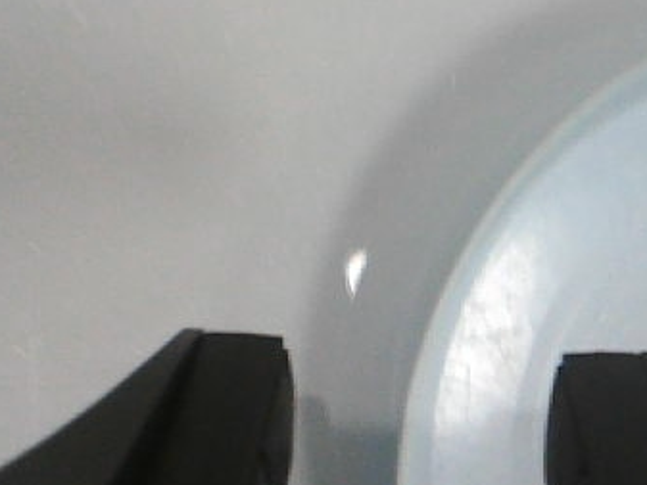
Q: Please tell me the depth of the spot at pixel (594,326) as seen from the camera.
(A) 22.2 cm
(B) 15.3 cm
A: (A)
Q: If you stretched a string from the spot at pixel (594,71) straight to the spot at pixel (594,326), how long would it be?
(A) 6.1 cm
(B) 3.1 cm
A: (A)
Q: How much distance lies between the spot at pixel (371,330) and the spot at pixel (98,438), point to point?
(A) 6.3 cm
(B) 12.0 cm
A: (B)
